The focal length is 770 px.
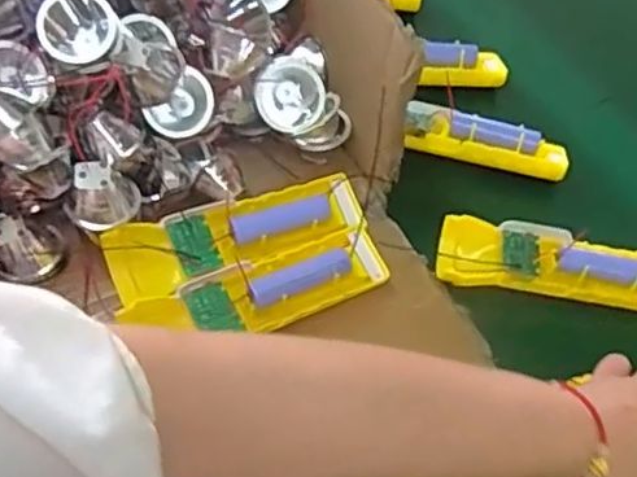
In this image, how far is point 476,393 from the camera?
0.32 m

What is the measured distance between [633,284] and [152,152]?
1.026 ft

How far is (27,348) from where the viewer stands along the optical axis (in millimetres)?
233

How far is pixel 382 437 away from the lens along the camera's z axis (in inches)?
11.94

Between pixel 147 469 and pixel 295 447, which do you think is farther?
pixel 295 447

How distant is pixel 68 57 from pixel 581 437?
13.60 inches

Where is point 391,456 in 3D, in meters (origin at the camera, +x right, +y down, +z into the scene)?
(0.030, 0.090, 0.305)

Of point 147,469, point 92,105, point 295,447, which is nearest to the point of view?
point 147,469

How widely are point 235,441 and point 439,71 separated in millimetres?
394

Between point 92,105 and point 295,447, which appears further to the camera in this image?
point 92,105

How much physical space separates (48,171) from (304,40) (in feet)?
0.63

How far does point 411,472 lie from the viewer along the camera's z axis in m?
0.31

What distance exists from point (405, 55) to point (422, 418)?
22.3 centimetres

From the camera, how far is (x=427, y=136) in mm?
551

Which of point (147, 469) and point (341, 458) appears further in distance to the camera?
point (341, 458)

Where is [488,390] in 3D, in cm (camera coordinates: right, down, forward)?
(7.5, 6.7, 32.8)

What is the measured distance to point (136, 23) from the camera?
492 millimetres

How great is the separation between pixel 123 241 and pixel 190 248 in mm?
38

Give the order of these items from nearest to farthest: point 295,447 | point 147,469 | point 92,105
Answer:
1. point 147,469
2. point 295,447
3. point 92,105

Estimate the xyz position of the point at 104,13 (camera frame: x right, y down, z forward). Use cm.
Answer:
(-12.0, -12.5, 46.2)

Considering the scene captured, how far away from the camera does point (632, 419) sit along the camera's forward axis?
1.177 feet

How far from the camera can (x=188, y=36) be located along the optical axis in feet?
1.78

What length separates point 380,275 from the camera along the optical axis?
0.48 m
